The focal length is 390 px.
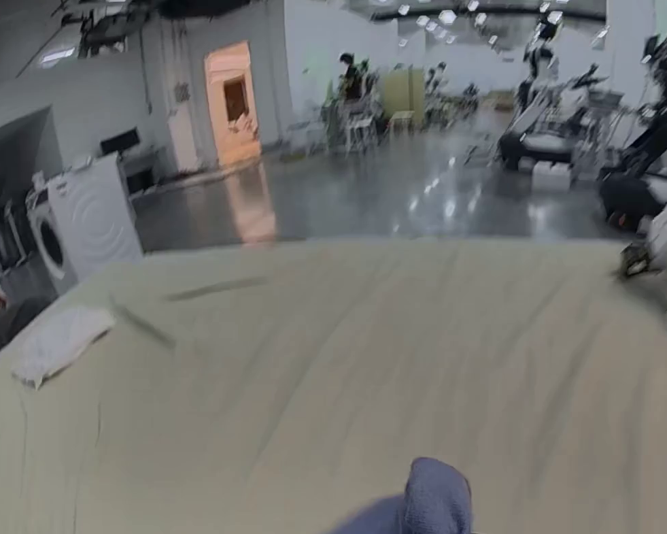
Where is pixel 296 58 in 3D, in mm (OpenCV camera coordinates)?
(-869, -3668, 6445)

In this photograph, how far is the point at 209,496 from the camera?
0.324 metres

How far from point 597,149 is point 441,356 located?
155.75 inches

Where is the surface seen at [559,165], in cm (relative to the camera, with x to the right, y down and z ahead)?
(178.8, -94.9, 282.0)

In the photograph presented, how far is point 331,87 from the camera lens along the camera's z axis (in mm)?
6752

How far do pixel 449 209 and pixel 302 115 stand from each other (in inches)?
191.45

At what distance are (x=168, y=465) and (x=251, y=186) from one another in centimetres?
459.8

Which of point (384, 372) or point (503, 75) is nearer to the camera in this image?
point (384, 372)

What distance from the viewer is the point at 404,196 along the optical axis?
304.6 centimetres

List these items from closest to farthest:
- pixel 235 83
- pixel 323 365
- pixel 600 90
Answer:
1. pixel 323 365
2. pixel 600 90
3. pixel 235 83

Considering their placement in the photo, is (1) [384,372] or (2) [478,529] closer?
(2) [478,529]

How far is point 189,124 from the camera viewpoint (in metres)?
7.071

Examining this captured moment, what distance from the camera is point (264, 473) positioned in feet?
1.100

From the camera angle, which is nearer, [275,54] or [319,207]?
[319,207]

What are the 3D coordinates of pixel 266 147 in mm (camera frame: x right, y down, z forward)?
(-1302, -2209, 7107)

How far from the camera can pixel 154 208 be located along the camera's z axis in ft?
17.483

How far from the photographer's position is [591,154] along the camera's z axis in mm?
3285

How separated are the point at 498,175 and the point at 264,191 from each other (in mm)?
2419

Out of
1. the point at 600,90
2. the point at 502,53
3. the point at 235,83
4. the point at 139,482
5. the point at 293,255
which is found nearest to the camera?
the point at 139,482

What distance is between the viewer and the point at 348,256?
76.6 centimetres

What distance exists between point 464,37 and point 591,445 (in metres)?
6.990

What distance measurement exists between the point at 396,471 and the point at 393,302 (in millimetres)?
300

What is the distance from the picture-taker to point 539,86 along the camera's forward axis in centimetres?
297.3
